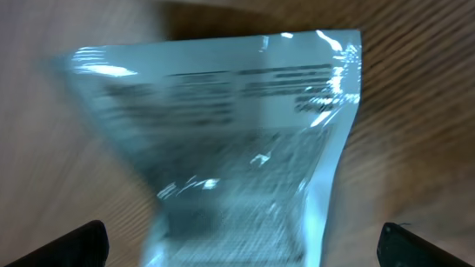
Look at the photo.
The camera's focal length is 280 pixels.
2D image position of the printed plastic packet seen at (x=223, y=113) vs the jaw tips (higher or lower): Higher.
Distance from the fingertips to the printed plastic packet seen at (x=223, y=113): 42 mm.
